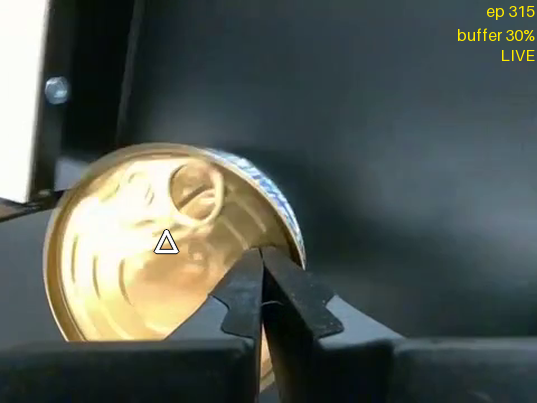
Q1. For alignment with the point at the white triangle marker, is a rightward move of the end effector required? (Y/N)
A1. N.

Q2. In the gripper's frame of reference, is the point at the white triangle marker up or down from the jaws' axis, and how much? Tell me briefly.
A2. Estimate: 0.006 m up.

